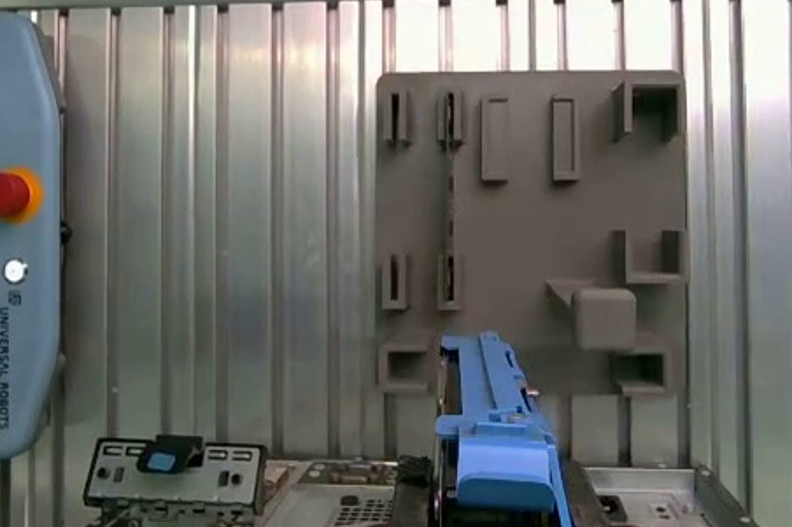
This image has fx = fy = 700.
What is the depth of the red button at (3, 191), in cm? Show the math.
Real size ~ 2.8 cm
Edges: (3, 172), (3, 216)
Apparent size = 216 - 172 = 44 px
Distance = focal length * real size / apparent size = 700 * 2.8 / 44 = 44.5 cm
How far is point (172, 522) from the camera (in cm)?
35.5
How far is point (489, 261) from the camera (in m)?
0.47
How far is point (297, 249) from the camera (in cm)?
48.3
